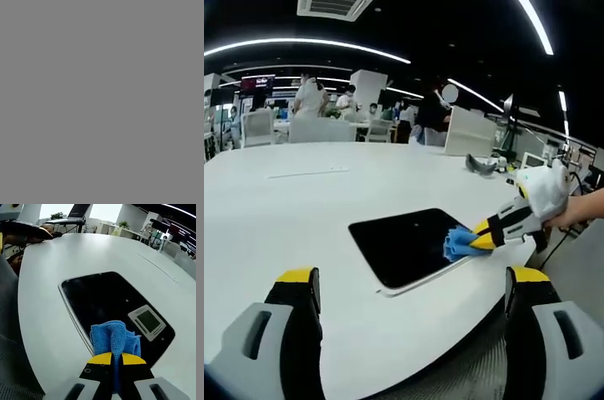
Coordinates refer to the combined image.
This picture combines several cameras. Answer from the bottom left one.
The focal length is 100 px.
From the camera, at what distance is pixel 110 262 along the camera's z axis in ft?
1.073

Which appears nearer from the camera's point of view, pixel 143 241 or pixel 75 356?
pixel 75 356

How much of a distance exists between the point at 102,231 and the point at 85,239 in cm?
381.4

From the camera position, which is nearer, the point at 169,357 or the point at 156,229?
the point at 169,357

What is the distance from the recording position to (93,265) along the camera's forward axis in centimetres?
28.8

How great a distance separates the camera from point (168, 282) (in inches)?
13.43

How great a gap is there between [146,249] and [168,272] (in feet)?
1.388

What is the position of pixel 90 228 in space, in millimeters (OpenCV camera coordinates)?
(-401, -3021, 3402)

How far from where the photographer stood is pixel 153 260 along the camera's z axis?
20.09 inches

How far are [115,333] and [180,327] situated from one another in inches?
7.31

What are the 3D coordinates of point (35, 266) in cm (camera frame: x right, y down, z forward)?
(-19.0, -10.8, 24.9)

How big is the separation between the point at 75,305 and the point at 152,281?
0.858 ft

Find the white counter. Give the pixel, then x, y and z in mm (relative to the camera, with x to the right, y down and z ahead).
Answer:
(153, 277), at (201, -92, 324)

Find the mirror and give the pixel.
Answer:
(110, 311)

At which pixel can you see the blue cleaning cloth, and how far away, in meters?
[114, 340], 0.108 meters

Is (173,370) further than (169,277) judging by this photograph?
No

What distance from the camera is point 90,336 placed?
0.437 ft

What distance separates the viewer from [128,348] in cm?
10.6

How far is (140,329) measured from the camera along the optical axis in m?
0.156

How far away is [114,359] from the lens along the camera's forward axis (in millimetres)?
92
